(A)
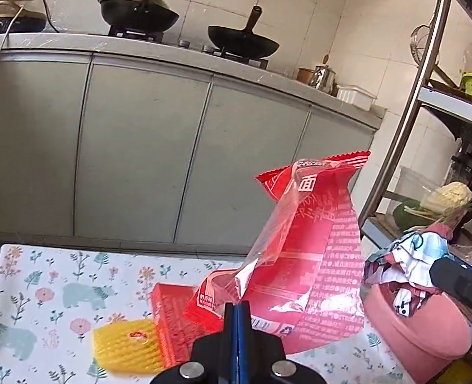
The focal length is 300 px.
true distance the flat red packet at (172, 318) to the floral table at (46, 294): 15.5 cm
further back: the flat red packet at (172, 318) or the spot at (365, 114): the spot at (365, 114)
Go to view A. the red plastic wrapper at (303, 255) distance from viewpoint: 14.6 cm
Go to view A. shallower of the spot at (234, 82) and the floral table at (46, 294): the floral table at (46, 294)
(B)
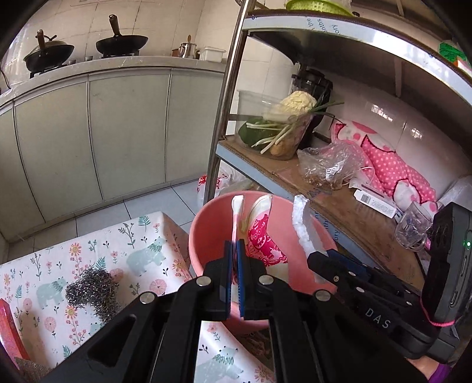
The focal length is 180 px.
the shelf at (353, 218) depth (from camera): 32.2 cm
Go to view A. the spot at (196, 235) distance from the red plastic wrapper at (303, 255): 106.9 cm
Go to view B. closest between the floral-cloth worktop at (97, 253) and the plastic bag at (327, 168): the floral-cloth worktop
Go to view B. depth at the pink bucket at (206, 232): 27.2 cm
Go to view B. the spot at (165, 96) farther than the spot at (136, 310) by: 67.3 cm
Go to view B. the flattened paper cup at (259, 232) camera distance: 13.7 cm
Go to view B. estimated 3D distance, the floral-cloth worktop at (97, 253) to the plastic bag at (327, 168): 43.8 cm
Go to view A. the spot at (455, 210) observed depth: 59.6 cm
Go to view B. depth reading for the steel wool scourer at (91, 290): 12.8 cm
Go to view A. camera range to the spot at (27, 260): 30.1 cm
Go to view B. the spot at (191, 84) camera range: 77.6 cm
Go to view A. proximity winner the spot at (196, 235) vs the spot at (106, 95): the spot at (106, 95)
